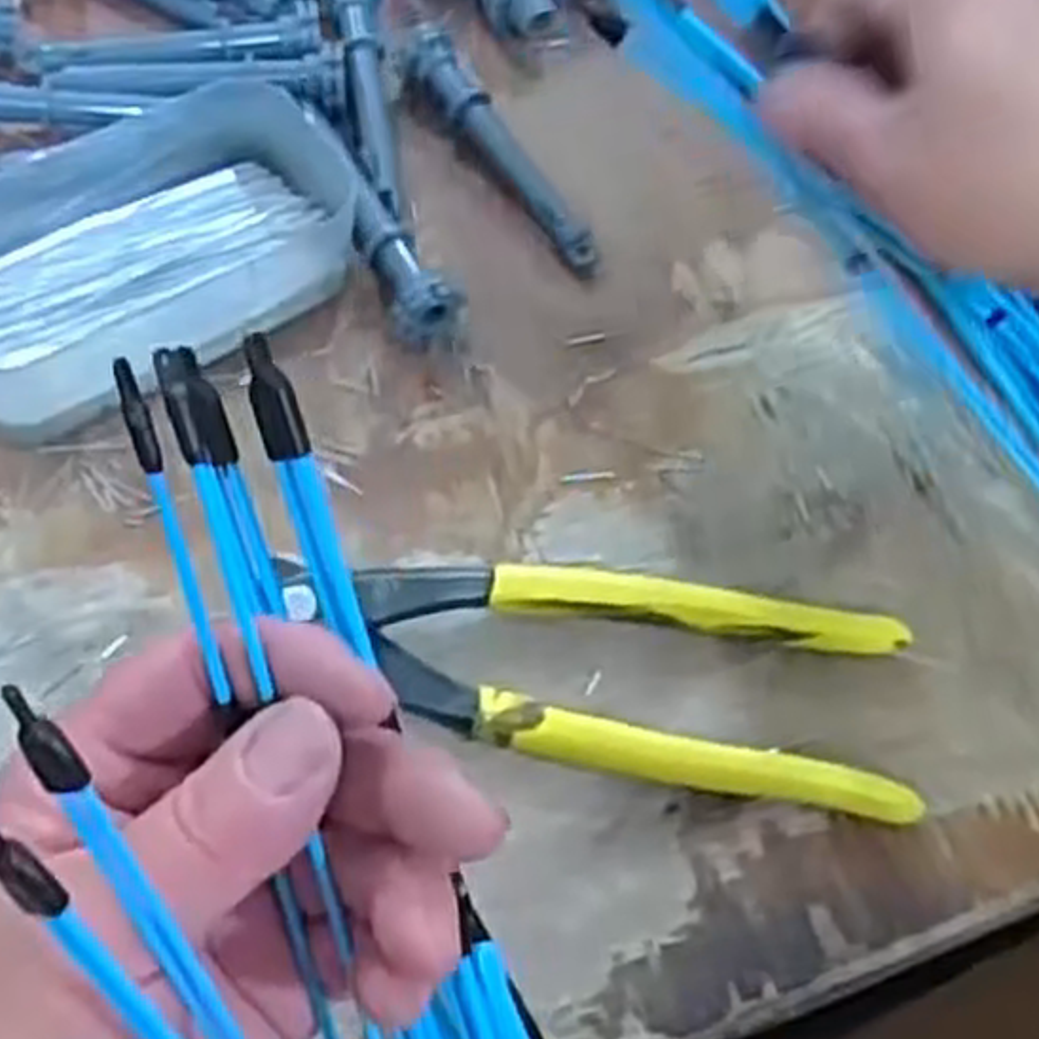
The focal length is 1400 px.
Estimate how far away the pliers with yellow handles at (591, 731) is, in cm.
34.3
